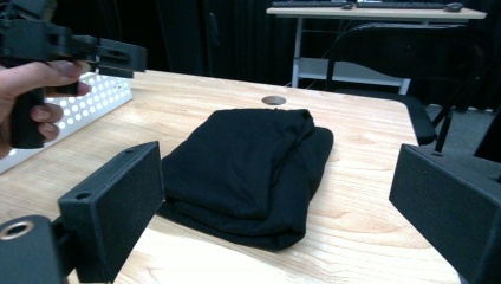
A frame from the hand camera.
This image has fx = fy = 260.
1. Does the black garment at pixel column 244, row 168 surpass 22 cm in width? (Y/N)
N
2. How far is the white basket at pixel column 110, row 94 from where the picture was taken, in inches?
approximately 18.6 in
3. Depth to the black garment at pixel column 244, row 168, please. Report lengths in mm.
approximately 286 mm
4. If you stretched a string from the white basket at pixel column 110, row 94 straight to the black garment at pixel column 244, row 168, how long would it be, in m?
approximately 0.335 m
